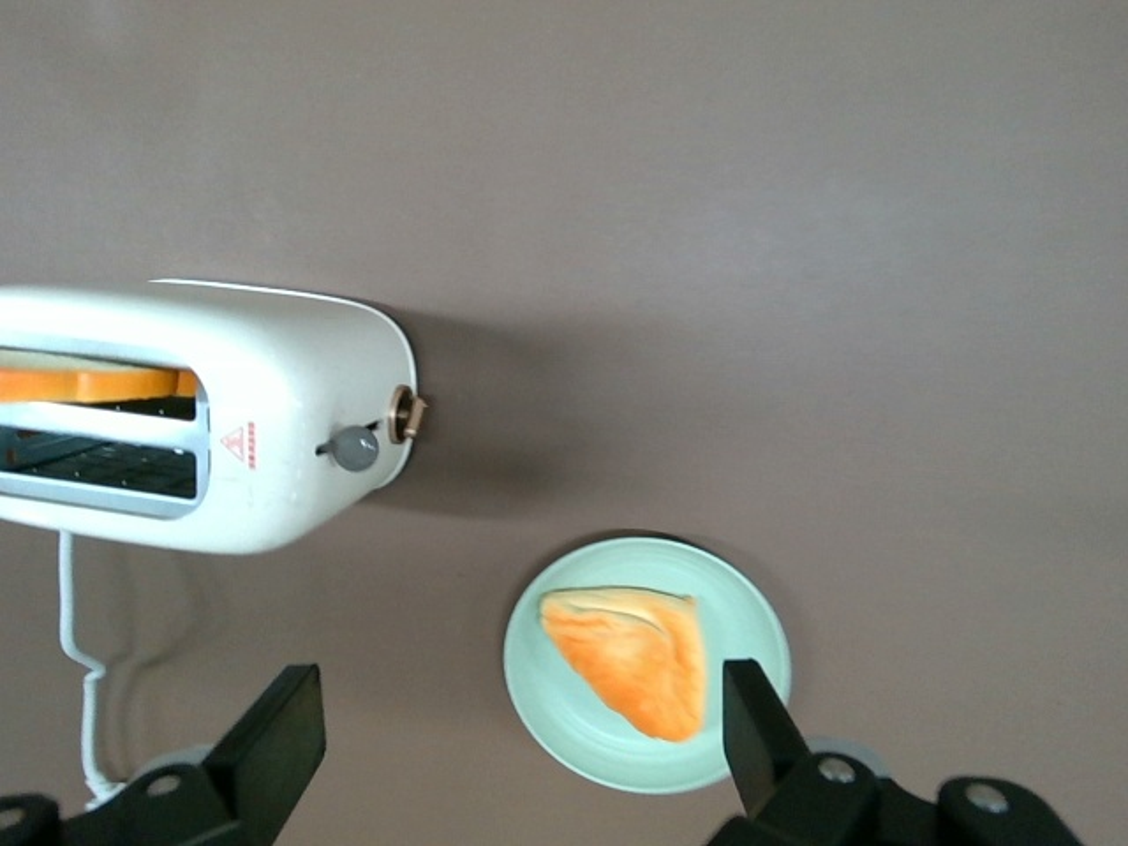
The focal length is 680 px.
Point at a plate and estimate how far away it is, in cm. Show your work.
Location: (561, 712)
Edge pixels: (563, 764), (721, 561)
Size in the image = sqrt((721 - 563)**2 + (764 - 561)**2) = 257 px
Actual size ~ 19.4 cm
Depth = focal length * actual size / size in the image = 680 * 19.4 / 257 = 51.3 cm
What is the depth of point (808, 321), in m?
0.44
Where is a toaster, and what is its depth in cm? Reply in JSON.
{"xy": [295, 418], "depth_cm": 33.3}
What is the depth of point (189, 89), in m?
0.47
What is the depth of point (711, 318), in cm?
45.2
